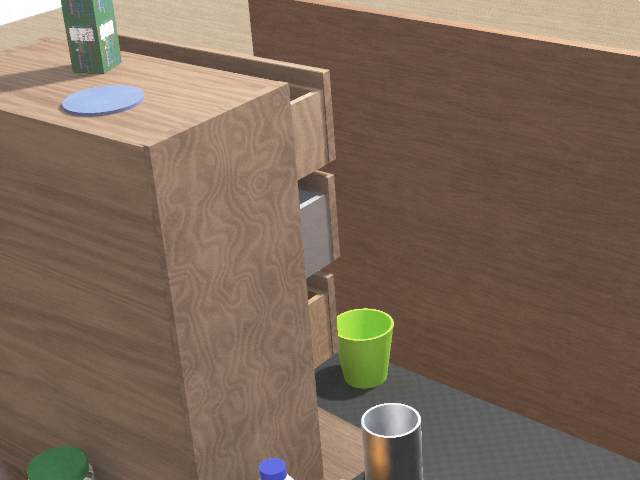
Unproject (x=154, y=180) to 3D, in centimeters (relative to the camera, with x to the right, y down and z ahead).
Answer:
(-16.0, -5.8, 113.1)

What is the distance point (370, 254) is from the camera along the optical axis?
197.0 centimetres

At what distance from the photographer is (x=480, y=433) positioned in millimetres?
1546

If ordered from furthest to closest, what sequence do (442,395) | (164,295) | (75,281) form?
1. (442,395)
2. (75,281)
3. (164,295)

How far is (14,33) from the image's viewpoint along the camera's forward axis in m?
6.173

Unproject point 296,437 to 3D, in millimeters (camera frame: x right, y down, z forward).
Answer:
(-29, 240, 1419)

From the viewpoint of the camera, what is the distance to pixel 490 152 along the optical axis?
5.619 ft

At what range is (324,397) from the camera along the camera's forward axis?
1649mm

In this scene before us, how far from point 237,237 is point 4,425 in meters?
0.495

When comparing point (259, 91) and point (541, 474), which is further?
point (541, 474)

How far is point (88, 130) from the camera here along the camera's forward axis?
1169 mm

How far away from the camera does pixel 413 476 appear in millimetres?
1409

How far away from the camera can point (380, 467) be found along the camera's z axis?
4.586ft

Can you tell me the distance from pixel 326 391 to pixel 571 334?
1.248ft

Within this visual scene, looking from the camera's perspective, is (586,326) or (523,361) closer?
(586,326)

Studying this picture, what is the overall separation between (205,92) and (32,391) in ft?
1.509

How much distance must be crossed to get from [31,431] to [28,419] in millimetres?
18

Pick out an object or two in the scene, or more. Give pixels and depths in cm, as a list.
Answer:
- mug (392, 450): 138.2 cm
